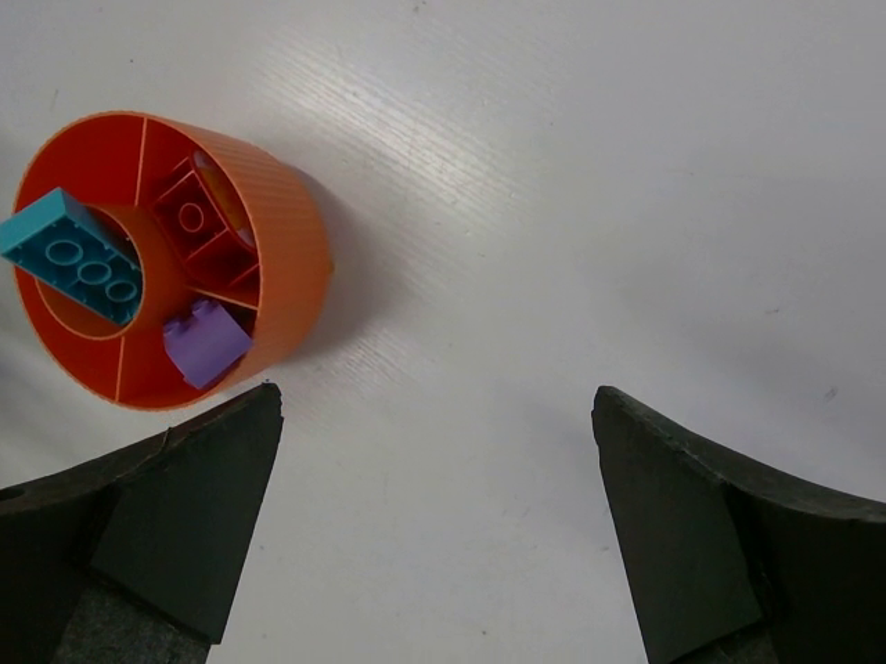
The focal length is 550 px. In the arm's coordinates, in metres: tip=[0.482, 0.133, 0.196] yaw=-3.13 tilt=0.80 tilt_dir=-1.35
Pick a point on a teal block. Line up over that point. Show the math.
Teal block: at (53, 238)
Spot straight below the gripper: (511, 330)
Error right in the picture ~ -0.173 m
Error up in the picture ~ 0.048 m
Picture right, in the arm's axes = (cos(yaw), sin(yaw)) = (cos(-3.13), sin(-3.13)) = (-1.000, -0.012)
Picture up, in the arm's axes = (-sin(yaw), cos(yaw)) = (0.012, -1.000)
Move = error right * picture right + error up * picture up = -0.173 * (-1.000, -0.012) + 0.048 * (0.012, -1.000) = (0.174, -0.046) m
New position = tip + move = (0.482, 0.133) + (0.174, -0.046) = (0.656, 0.087) m
Distance to move = sqrt(0.174**2 + (-0.046)**2) = 0.180 m
Lined up to begin with (within 0.02 m)? 0.180 >= 0.02, so no
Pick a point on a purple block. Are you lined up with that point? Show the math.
Purple block: at (208, 342)
Spot straight below the gripper: (511, 330)
Error right in the picture ~ -0.124 m
Error up in the picture ~ 0.002 m
Picture right, in the arm's axes = (cos(yaw), sin(yaw)) = (cos(-3.13), sin(-3.13)) = (-1.000, -0.012)
Picture up, in the arm's axes = (-sin(yaw), cos(yaw)) = (0.012, -1.000)
Move = error right * picture right + error up * picture up = -0.124 * (-1.000, -0.012) + 0.002 * (0.012, -1.000) = (0.124, -0.001) m
New position = tip + move = (0.482, 0.133) + (0.124, -0.001) = (0.606, 0.132) m
Distance to move = sqrt(0.124**2 + (-0.001)**2) = 0.124 m
Lined up (within 0.02 m)? 0.124 >= 0.02, so no
